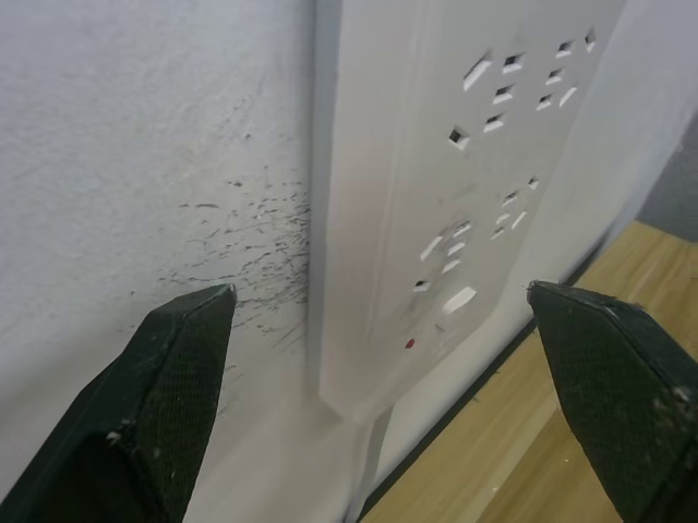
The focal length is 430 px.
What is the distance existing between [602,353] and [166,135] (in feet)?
0.291

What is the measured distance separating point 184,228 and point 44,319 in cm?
3.2

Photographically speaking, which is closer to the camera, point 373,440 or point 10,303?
point 10,303

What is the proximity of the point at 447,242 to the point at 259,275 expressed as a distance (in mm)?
56

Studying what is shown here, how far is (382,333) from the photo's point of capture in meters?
0.137

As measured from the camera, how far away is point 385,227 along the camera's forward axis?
0.352ft

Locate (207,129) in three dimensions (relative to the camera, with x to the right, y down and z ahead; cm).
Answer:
(-2.8, -2.6, 8.4)

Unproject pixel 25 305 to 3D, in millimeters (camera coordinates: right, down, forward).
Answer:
(-60, 8, 77)

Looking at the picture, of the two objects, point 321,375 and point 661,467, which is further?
point 321,375

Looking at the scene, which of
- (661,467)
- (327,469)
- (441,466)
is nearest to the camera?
(661,467)

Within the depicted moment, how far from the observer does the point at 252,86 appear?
0.281 ft

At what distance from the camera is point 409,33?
0.081 meters

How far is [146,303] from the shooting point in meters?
0.095

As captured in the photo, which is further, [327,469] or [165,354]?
[327,469]

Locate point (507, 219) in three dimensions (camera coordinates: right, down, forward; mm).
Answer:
(55, -14, 148)

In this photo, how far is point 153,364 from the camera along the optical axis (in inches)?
2.67

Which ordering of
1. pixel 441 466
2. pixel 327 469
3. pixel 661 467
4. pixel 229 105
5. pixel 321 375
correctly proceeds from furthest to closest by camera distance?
pixel 441 466, pixel 327 469, pixel 321 375, pixel 229 105, pixel 661 467

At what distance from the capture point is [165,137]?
0.080 metres

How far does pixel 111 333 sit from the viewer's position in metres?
0.092

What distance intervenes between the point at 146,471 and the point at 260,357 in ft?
0.223

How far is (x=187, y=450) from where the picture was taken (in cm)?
7.2

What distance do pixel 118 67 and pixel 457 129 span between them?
71 millimetres
